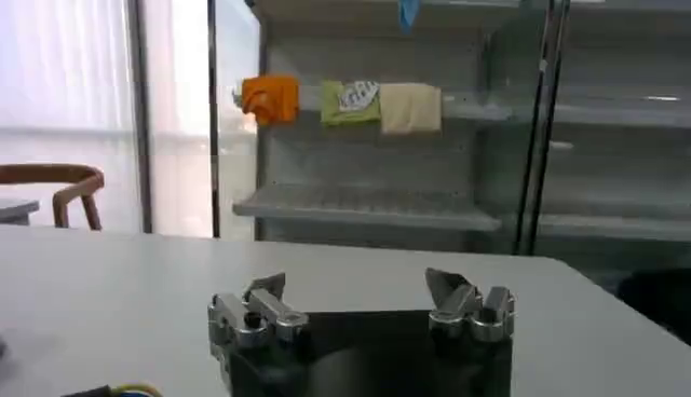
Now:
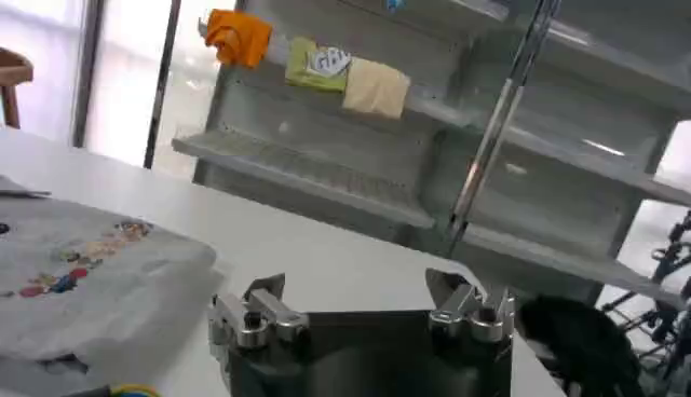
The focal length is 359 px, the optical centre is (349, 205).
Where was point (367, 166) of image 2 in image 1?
[417, 184]
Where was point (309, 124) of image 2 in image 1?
[351, 158]
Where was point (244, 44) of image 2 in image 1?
[277, 103]
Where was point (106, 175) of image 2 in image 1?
[196, 254]
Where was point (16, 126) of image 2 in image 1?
[97, 228]
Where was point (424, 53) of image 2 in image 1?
[445, 60]
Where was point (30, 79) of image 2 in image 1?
[102, 185]
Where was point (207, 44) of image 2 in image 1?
[245, 112]
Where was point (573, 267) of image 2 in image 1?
[671, 233]
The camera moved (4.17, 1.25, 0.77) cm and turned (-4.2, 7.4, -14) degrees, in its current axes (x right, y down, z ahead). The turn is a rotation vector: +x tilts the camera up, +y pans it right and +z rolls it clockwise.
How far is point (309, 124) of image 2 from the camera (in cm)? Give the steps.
In image 1: (351, 158)
Lens distortion: small
Corrected for the turn = (351, 158) rotated by (4.2, -7.4, 14) degrees = (319, 127)
Disparity in x = 319 - 309 = 10 px
Pixels from centre = 319 - 349 = -30 px
Depth = (focal length * move right - pixels from centre * move ahead) / disparity = (359 * 4.17 - (-30) * 0.77) / 10 = (1497.03 - (-23.1)) / 10 = 1520.13 / 10 = 152.0 cm
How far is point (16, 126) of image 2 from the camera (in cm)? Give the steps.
In image 1: (97, 228)
Lens distortion: small
Corrected for the turn = (97, 228) rotated by (4.2, -7.4, 14) degrees = (25, 128)
Disparity in x = 25 - 16 = 9 px, too small to triangulate
Depth ≈ 143.6 cm
